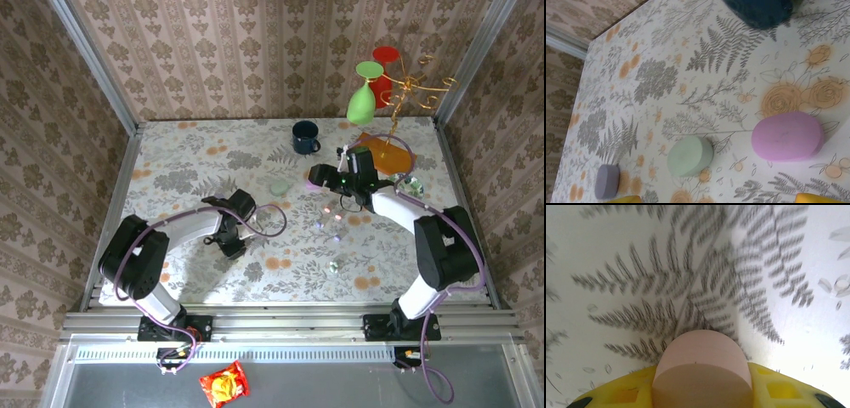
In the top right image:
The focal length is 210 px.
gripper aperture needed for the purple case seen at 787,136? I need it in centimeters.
4.0
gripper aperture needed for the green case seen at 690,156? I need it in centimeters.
6.0
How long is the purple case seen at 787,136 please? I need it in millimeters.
60
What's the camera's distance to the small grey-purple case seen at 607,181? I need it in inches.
13.4
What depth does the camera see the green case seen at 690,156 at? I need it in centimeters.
23.1
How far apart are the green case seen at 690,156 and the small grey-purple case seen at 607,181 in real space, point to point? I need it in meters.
0.195
